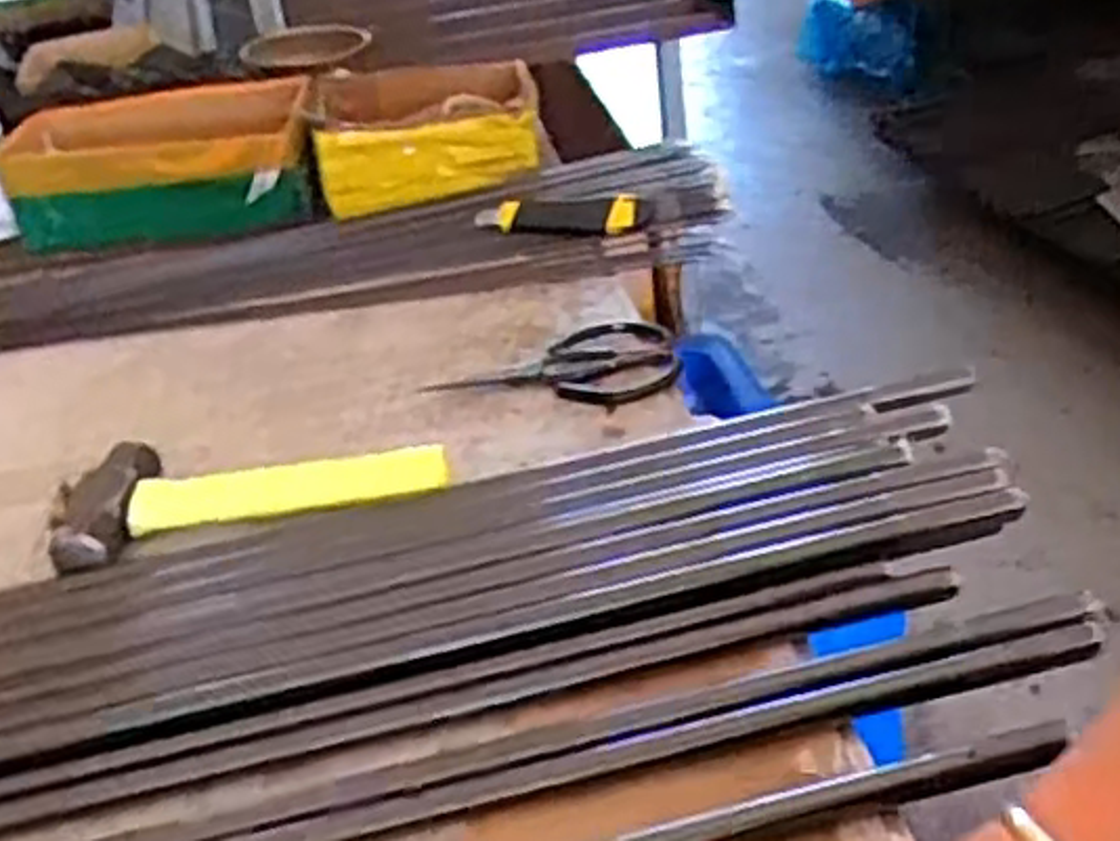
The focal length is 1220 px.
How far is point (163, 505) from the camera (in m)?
0.773
